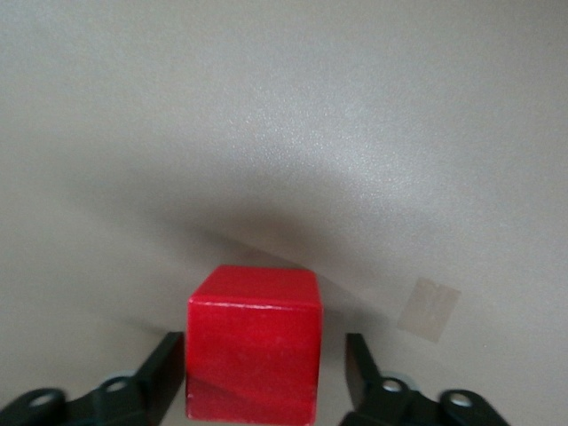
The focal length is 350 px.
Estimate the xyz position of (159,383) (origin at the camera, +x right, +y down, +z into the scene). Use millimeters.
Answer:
(-47, 61, 125)

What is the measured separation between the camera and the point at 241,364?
0.120 metres

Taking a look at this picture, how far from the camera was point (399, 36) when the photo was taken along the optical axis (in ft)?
0.516

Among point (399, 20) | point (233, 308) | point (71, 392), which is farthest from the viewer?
point (71, 392)

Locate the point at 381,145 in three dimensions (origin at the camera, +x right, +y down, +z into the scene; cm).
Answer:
(4.5, -3.4, 16.3)

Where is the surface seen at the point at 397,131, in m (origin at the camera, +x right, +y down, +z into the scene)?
(0.052, -0.040, 0.162)

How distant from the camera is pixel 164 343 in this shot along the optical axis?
0.142 metres

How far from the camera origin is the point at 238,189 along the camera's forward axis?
166 mm

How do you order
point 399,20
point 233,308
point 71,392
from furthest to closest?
point 71,392, point 399,20, point 233,308

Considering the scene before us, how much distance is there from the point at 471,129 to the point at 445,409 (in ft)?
0.404

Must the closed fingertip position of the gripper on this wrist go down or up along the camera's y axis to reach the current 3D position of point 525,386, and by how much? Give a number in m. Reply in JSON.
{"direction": "down", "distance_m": 0.025}

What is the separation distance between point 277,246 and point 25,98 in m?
0.139

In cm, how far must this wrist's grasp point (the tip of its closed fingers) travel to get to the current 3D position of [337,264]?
5.3

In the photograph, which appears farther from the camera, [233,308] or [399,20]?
[399,20]

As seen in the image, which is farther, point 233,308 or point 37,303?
point 37,303

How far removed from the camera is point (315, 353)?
0.396 feet

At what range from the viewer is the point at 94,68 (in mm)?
161

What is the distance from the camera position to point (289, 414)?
123 mm

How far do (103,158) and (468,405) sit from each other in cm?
17.6

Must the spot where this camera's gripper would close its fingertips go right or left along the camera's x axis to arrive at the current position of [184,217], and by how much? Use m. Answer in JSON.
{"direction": "left", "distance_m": 0.040}

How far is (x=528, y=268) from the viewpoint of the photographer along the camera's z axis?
168 millimetres

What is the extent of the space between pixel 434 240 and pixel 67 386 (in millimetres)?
203

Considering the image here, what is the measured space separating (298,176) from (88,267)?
0.115 metres

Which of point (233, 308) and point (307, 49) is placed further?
point (307, 49)

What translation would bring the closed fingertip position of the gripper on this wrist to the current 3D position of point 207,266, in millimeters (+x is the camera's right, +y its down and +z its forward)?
(-29, -37, 7)

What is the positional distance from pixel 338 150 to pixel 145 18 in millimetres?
108

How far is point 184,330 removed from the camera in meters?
0.175
